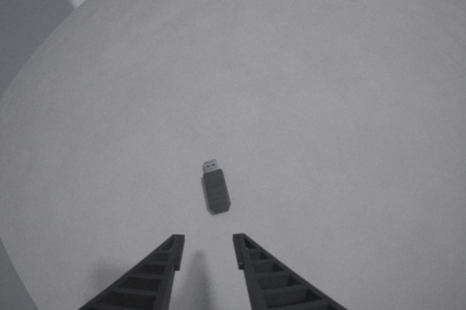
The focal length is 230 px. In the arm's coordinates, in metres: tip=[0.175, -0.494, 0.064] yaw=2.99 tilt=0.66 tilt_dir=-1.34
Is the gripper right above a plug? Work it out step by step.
Plug: at (216, 188)
Where the gripper would land if lowered straight down: (233, 244)
Offset right in the picture ~ -0.012 m
Offset up in the picture ~ 0.051 m
Picture right, in the arm's axes = (cos(yaw), sin(yaw)) = (cos(2.99), sin(2.99)) = (-0.989, 0.151)
Picture up, in the arm's axes = (-sin(yaw), cos(yaw)) = (-0.151, -0.989)
Move = offset right * picture right + offset up * picture up = -0.012 * (-0.989, 0.151) + 0.051 * (-0.151, -0.989) = (0.004, -0.052) m
New position = tip + move = (0.175, -0.494) + (0.004, -0.052) = (0.179, -0.546) m
Length of the move = sqrt(0.004**2 + (-0.052)**2) = 0.052 m
Lined up (within 0.02 m)? 0.052 >= 0.02, so no
